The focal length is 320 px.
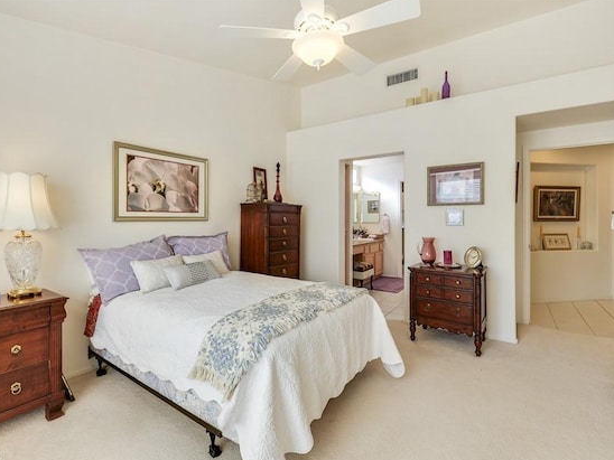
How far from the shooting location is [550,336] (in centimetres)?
363

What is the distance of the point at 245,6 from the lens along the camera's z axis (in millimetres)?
2861

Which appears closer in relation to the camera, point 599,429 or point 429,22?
point 599,429

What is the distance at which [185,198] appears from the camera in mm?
3594

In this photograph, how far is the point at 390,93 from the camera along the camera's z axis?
14.6 feet

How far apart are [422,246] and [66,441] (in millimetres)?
3402

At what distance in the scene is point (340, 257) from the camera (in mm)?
4643

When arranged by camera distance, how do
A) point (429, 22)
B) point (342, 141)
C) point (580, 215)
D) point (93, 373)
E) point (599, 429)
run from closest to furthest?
1. point (599, 429)
2. point (93, 373)
3. point (429, 22)
4. point (342, 141)
5. point (580, 215)

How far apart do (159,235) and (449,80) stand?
3842 millimetres

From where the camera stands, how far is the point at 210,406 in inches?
68.9

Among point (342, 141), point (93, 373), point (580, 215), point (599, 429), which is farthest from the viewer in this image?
point (580, 215)

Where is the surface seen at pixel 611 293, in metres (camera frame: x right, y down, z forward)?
(4.54, 0.96, 5.04)

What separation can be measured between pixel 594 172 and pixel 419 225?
132 inches

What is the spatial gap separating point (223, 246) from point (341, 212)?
71.0 inches

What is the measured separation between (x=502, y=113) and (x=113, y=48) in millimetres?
3905

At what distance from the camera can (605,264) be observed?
16.7 feet

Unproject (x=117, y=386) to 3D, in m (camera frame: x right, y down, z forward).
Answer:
(-1.52, 1.26, 2.52)

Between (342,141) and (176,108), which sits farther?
(342,141)

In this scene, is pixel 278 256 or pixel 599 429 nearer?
pixel 599 429

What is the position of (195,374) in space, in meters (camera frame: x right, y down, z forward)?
(-0.60, 0.77, 1.71)

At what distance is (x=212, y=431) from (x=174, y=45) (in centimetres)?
353

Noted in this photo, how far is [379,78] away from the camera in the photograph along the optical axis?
451cm

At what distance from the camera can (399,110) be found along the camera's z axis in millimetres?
4009
